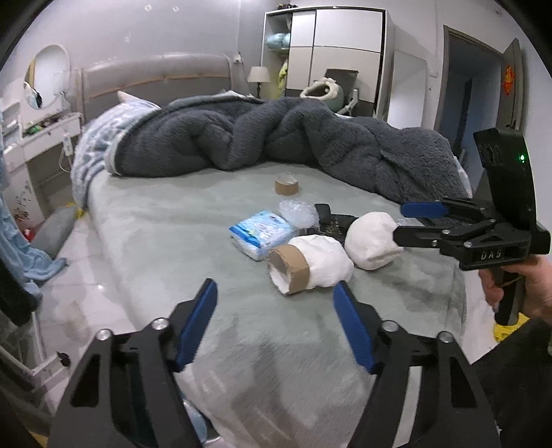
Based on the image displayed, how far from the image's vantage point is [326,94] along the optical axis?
1573 mm

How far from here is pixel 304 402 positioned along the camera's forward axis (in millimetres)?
118

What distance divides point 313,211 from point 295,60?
2.571m

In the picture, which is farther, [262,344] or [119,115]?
[119,115]

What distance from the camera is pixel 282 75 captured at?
7.124 feet

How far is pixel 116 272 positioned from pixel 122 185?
0.817 ft

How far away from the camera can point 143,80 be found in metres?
1.116

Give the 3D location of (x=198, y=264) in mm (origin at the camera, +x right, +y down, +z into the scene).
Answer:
(-87, 41, 229)

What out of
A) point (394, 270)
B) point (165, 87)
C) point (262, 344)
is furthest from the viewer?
point (165, 87)

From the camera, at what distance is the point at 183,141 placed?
0.382m

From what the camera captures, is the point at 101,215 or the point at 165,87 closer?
the point at 101,215

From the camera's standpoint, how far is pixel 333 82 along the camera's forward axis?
154.3 cm

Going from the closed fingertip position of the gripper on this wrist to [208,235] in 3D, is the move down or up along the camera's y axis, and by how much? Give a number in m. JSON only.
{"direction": "up", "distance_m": 0.025}

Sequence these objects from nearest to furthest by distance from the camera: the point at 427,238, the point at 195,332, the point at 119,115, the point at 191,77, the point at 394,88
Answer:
the point at 195,332
the point at 427,238
the point at 119,115
the point at 191,77
the point at 394,88

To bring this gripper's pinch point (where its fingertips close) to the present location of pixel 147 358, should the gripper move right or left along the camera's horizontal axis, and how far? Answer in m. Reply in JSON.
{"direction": "left", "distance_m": 0.042}

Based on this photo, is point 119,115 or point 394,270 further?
point 119,115

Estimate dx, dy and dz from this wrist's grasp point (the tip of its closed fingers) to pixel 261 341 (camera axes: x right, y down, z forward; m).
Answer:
(-0.011, 0.061, 0.031)

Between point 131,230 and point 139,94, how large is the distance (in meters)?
1.571

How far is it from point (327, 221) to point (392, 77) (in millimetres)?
2460

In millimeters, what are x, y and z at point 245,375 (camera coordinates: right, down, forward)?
(-23, 118, 139)

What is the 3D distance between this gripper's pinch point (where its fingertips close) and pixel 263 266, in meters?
0.101

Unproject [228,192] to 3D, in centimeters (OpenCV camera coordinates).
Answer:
(-8.3, -6.5, 37.2)

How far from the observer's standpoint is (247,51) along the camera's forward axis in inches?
72.74

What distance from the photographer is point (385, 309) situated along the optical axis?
0.183 metres

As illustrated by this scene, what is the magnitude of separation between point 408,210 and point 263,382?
0.230 metres

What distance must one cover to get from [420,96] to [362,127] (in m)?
2.191

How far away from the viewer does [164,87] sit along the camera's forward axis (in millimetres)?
1279
